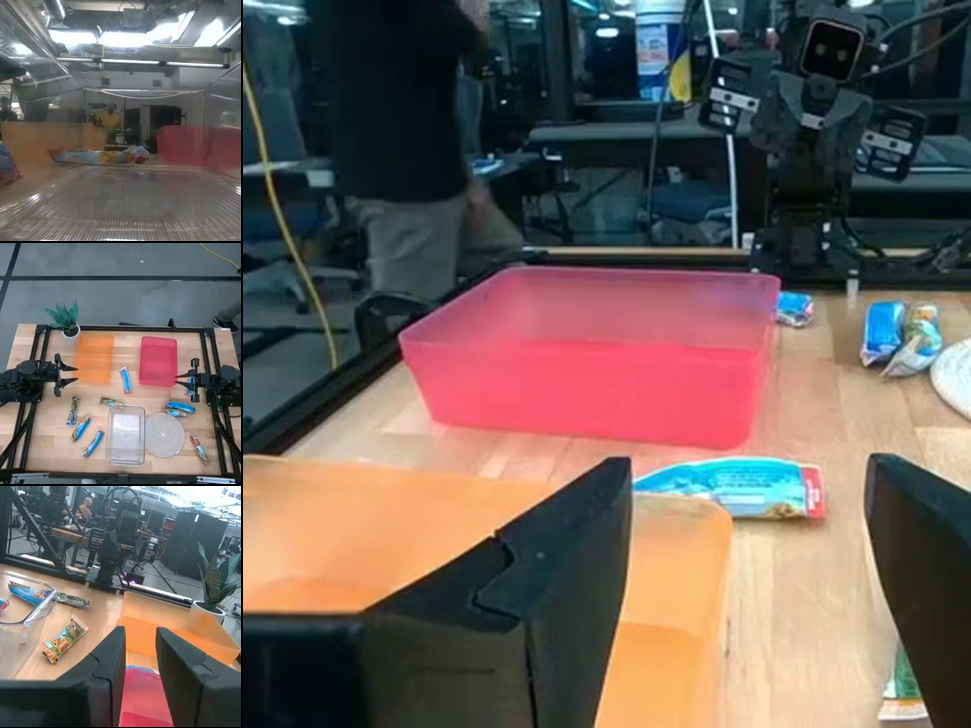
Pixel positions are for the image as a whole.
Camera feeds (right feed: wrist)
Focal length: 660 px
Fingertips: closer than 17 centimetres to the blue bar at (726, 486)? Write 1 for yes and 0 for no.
0
